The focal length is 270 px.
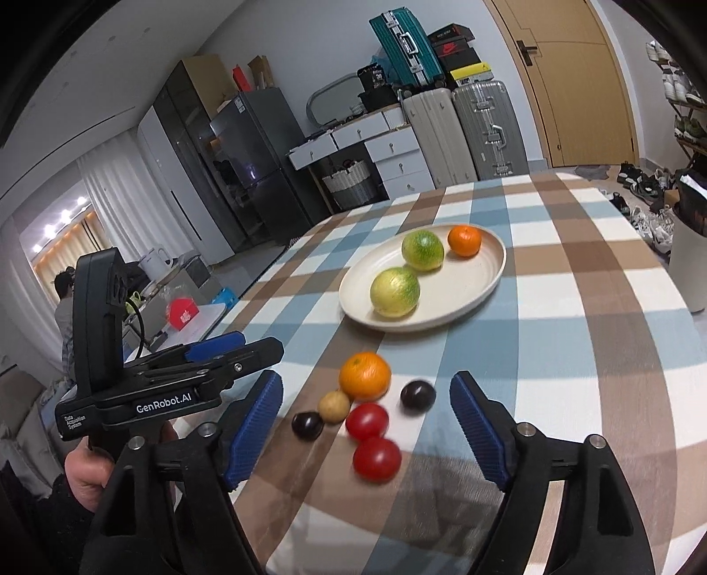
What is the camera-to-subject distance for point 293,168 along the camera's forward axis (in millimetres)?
2253

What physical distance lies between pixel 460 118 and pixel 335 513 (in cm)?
202.7

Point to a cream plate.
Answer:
(491, 274)

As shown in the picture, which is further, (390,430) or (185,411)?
(390,430)

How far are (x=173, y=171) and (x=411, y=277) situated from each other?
161.74 inches

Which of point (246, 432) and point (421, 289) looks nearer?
point (246, 432)

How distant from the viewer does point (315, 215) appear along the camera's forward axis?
8.233 feet

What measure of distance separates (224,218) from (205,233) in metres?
0.446

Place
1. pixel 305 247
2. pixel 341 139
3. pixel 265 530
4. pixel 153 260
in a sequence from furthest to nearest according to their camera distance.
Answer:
1. pixel 341 139
2. pixel 153 260
3. pixel 305 247
4. pixel 265 530

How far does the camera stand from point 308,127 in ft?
7.893

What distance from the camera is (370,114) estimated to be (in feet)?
5.235

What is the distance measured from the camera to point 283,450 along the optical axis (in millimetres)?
212

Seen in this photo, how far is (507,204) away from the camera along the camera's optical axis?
0.405 m

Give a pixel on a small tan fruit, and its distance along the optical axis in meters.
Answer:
(334, 406), 0.208 meters

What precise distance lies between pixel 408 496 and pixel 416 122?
1973 millimetres

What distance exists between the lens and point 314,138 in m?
1.902

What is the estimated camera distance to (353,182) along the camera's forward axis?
2.034 meters

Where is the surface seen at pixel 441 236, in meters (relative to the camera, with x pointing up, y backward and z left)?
(0.100, -0.370, -0.108)

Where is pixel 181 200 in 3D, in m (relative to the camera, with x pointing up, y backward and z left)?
(1.500, -2.965, 2.605)
